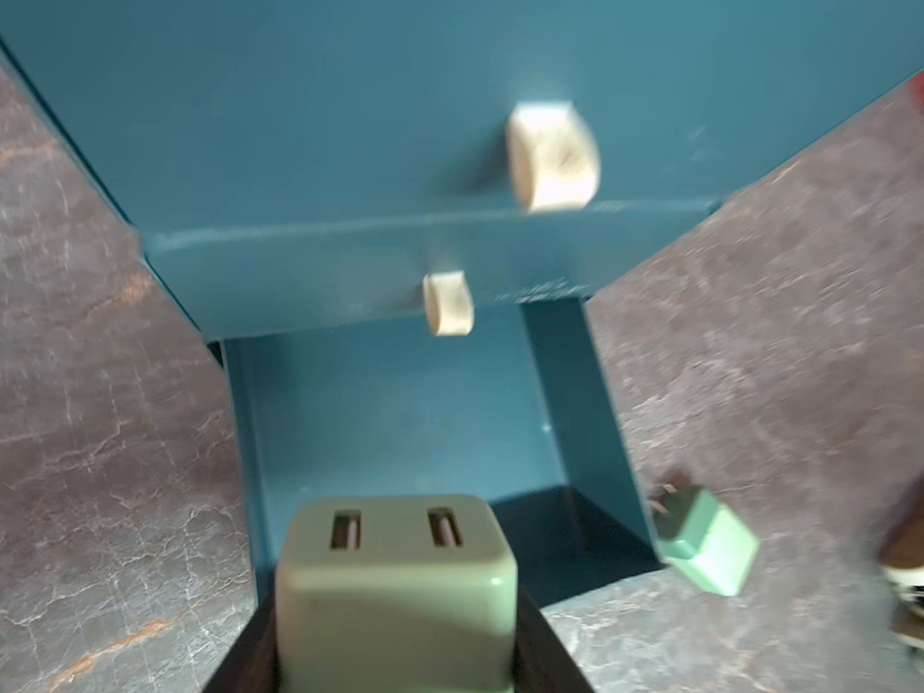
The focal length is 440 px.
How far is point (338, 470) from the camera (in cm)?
25.0
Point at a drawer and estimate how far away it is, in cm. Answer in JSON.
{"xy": [373, 409], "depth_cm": 26.2}
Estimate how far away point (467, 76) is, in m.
0.08
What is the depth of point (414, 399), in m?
0.27
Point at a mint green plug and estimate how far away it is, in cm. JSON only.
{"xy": [710, 544], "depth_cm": 25.3}
